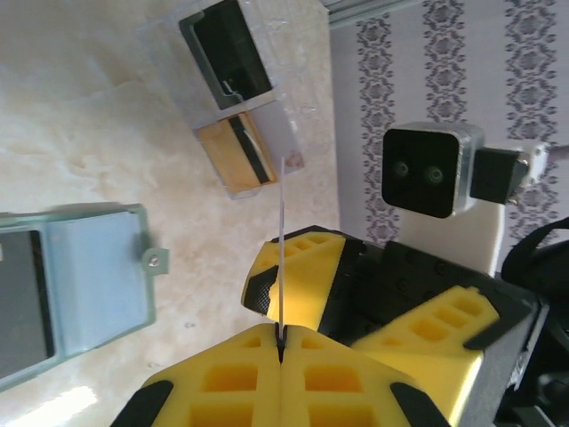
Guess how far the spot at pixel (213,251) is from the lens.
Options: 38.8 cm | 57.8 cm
38.8 cm
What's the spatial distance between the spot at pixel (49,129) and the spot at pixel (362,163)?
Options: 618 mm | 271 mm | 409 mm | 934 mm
618 mm
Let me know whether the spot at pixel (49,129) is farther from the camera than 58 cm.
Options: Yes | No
No
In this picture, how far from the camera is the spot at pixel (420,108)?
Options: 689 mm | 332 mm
689 mm
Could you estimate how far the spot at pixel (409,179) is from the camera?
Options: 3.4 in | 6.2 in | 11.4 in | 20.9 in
6.2 in
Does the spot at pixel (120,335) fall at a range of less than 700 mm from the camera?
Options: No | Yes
Yes
